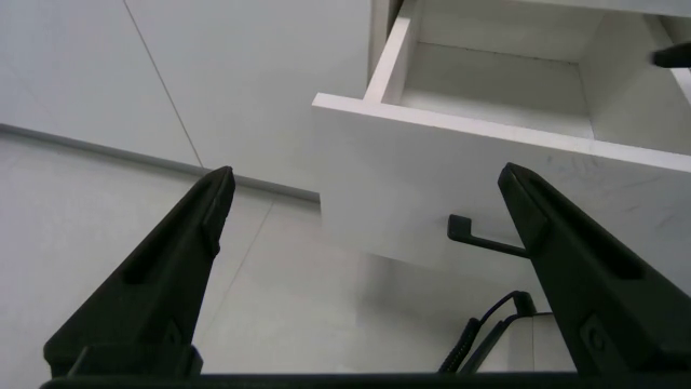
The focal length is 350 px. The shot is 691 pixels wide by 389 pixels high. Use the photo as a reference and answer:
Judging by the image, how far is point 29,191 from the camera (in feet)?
2.944

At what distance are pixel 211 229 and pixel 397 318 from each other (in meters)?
0.632

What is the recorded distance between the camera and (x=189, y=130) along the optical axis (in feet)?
2.368

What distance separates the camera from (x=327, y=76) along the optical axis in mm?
537

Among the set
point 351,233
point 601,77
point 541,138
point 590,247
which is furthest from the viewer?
point 601,77

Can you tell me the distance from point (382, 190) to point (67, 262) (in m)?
0.788

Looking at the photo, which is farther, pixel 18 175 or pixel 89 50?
pixel 18 175

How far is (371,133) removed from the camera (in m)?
0.286

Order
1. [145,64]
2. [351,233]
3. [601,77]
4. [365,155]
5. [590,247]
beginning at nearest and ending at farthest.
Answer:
[590,247] < [365,155] < [351,233] < [601,77] < [145,64]

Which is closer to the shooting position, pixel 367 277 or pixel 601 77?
pixel 601 77

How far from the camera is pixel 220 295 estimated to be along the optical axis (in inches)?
28.21

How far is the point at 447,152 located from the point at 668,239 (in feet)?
0.614

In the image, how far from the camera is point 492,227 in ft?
1.081

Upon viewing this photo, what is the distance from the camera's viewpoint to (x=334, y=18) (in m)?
0.470

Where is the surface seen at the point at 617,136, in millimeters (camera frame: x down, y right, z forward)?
(-83, 341, 444)

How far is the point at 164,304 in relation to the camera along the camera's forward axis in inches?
3.06

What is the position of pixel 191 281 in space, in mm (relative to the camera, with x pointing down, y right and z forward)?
(21, -40, 94)

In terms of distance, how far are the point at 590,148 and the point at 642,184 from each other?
46mm

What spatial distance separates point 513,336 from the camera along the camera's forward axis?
0.492 meters

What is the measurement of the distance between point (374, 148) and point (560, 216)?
0.205 m

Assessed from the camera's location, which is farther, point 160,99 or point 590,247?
point 160,99

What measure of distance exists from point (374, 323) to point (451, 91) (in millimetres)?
437

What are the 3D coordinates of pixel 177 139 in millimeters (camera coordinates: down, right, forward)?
(-133, -357, 759)
